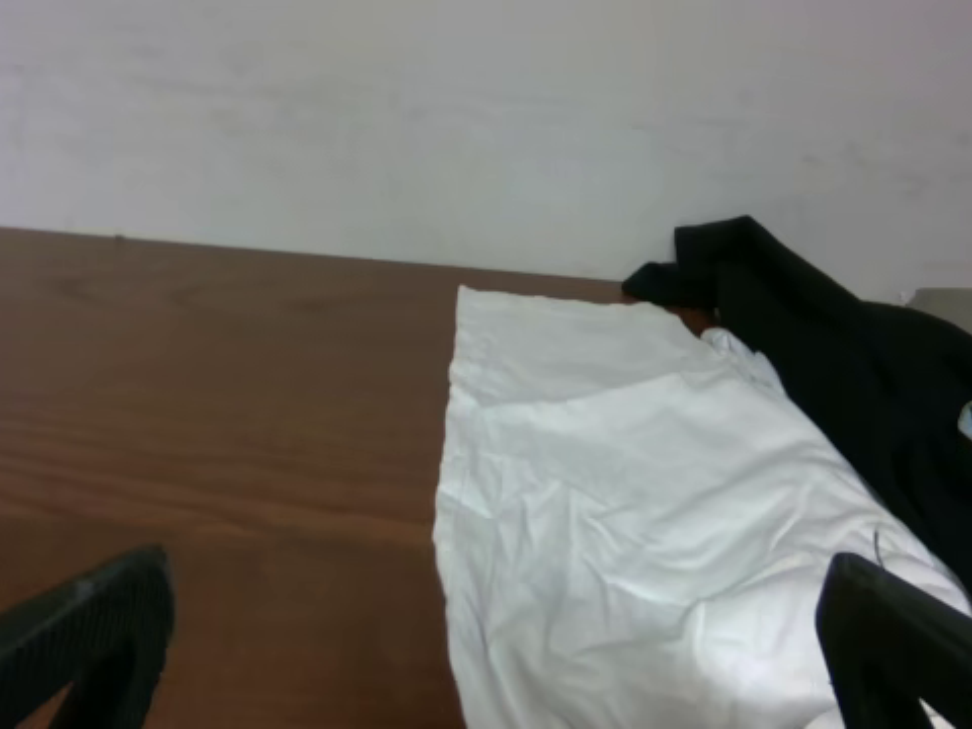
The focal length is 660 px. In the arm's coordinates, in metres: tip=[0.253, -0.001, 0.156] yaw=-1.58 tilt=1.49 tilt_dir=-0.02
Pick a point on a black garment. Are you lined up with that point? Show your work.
Black garment: at (881, 367)
Going straight down, the gripper lands: below the picture
Gap right in the picture ≈ 0.251 m
Gap up in the picture ≈ 0.299 m
Picture right, in the arm's axes = (cos(yaw), sin(yaw)) = (cos(-1.58), sin(-1.58)) = (-0.009, -1.000)
Picture up, in the arm's axes = (-sin(yaw), cos(yaw)) = (1.000, -0.009)
Move = gap right · picture right + gap up · picture up = 0.251 · (-0.009, -1.000) + 0.299 · (1.000, -0.009) = (0.297, -0.254) m
Goal = tip + move = (0.253, -0.001) + (0.297, -0.254) = (0.550, -0.255) m
Distance to move = √(0.297² + (-0.254)²) = 0.391 m
Lined up (within 0.02 m)? 0.391 ≥ 0.02, so no
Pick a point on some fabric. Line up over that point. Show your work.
Fabric: at (653, 503)
Going straight down, the gripper lands: below the picture
Gap right in the picture ≈ 0.091 m
Gap up in the picture ≈ 0.207 m
Picture right, in the arm's axes = (cos(yaw), sin(yaw)) = (cos(-1.58), sin(-1.58)) = (-0.009, -1.000)
Picture up, in the arm's axes = (-sin(yaw), cos(yaw)) = (1.000, -0.009)
Move = gap right · picture right + gap up · picture up = 0.091 · (-0.009, -1.000) + 0.207 · (1.000, -0.009) = (0.206, -0.093) m
Goal = tip + move = (0.253, -0.001) + (0.206, -0.093) = (0.459, -0.094) m
Distance to move = √(0.206² + (-0.093)²) = 0.226 m
Lined up already (within 0.02 m)? 0.226 ≥ 0.02, so no
